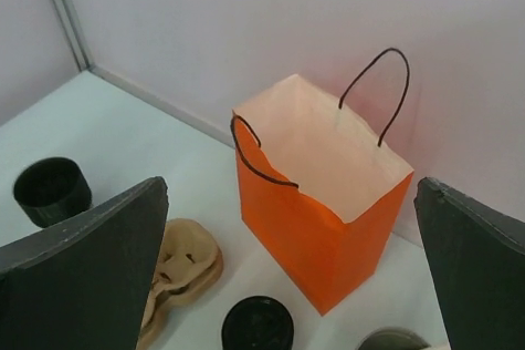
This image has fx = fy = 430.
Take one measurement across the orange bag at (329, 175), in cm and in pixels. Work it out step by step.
Actual size ≈ 29.8 cm
Edges: (319, 88), (345, 296)
Size in pixels = √((345 - 319)² + (296 - 88)²) = 210 px
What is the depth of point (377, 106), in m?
0.614
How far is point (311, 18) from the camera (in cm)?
57.9
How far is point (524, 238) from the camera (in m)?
0.091
